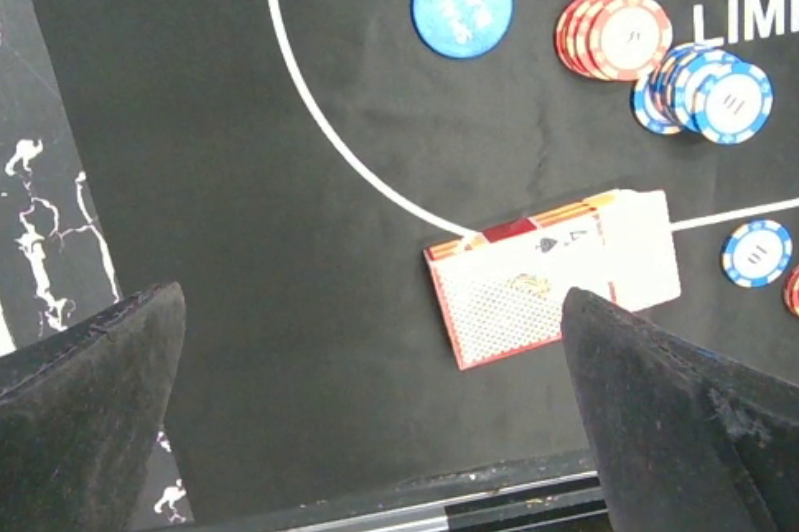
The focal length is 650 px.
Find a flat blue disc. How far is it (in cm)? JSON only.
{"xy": [462, 2], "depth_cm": 30.8}
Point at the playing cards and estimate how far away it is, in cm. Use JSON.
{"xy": [557, 275], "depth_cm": 33.5}
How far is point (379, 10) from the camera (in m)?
0.311
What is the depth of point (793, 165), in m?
0.352
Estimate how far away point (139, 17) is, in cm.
30.2
